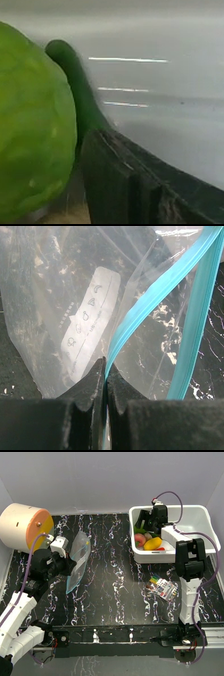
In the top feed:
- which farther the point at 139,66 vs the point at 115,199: The point at 139,66.
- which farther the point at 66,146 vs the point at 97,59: The point at 97,59.
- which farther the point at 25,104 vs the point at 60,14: The point at 60,14.
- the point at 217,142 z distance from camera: 0.197 meters.
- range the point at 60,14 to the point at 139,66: 0.038 meters.
